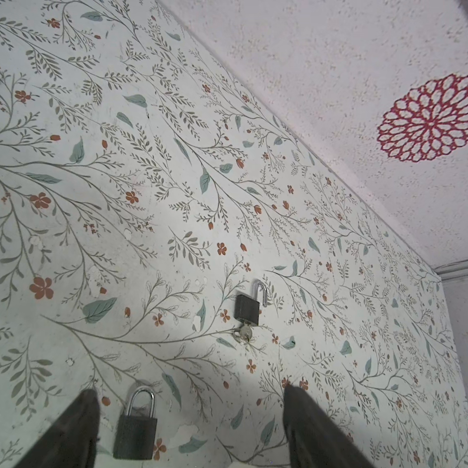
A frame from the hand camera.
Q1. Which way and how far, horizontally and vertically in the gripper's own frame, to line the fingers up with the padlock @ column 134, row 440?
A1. left 48 millimetres / down 147 millimetres

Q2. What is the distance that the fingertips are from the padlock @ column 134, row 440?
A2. 172 millimetres

